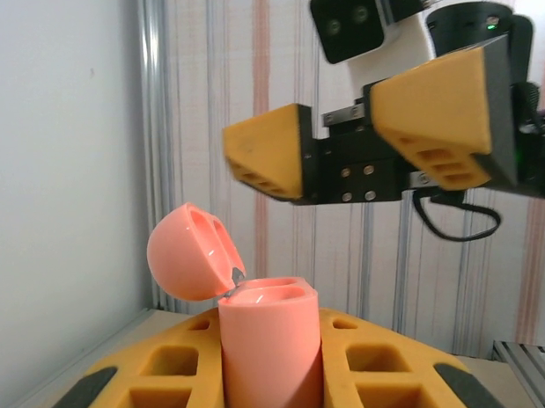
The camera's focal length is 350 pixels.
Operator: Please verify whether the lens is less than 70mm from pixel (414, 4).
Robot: No
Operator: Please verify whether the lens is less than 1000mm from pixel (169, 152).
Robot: Yes
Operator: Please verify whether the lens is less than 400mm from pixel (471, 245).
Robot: No
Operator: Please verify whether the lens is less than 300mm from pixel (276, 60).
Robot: No
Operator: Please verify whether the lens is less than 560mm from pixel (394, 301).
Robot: No
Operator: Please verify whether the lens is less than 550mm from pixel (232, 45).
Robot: No
